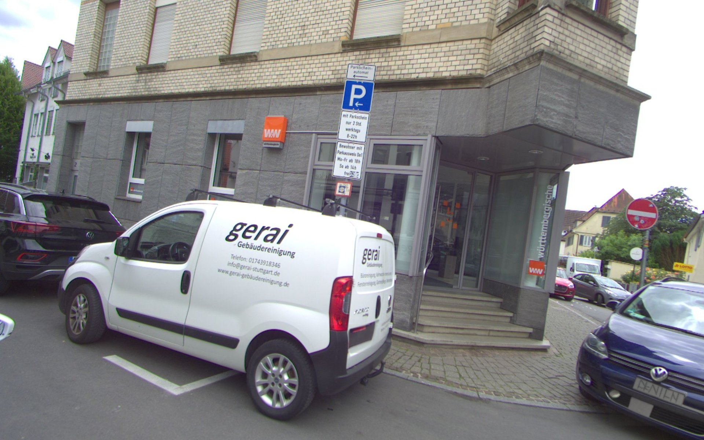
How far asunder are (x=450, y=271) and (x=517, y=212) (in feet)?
9.10

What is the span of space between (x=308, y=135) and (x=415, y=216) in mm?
2493

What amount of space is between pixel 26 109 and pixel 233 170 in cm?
2344

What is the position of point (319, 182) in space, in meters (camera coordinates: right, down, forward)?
(-0.65, -0.88, 6.94)

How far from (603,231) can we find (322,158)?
5204cm

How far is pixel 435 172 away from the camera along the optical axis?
599 centimetres

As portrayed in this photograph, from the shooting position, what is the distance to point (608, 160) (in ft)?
18.1

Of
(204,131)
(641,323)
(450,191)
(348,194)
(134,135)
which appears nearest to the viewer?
(641,323)

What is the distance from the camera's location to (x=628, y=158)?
526 centimetres

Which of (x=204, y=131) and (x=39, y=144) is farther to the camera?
(x=39, y=144)

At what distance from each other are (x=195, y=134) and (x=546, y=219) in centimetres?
743

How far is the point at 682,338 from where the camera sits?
377cm

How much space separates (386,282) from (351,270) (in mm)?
822

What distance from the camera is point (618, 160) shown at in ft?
17.8

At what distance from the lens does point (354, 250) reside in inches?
117

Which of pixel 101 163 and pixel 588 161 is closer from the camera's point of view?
pixel 588 161

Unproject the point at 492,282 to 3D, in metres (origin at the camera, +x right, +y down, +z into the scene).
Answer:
(2.83, 1.03, 7.38)

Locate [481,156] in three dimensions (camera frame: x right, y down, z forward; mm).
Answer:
(2244, -1240, 6359)

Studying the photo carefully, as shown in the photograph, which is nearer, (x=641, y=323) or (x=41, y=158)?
(x=641, y=323)

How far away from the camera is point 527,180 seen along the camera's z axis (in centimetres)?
775

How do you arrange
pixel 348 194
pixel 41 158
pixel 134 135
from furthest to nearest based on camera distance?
pixel 41 158 > pixel 348 194 > pixel 134 135

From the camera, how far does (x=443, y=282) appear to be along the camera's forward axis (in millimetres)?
8258

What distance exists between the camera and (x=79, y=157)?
10.9m
